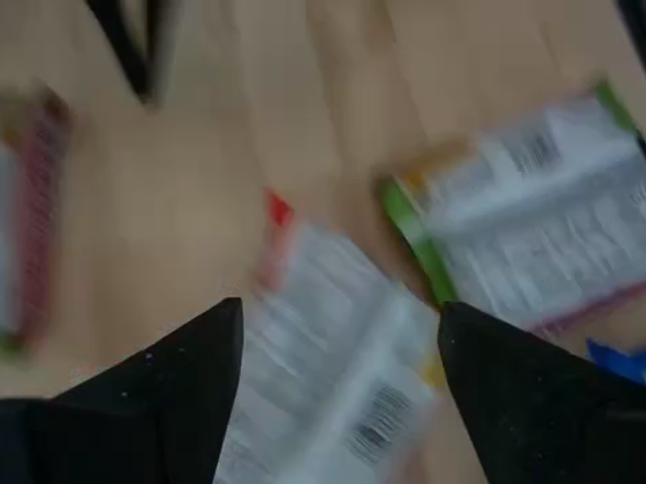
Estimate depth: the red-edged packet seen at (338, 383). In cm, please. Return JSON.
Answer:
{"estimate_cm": 20.9}
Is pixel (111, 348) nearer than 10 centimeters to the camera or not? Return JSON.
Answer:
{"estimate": false}
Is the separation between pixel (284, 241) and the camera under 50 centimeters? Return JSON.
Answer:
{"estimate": true}
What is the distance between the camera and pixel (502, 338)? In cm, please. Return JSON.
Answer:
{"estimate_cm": 8.3}
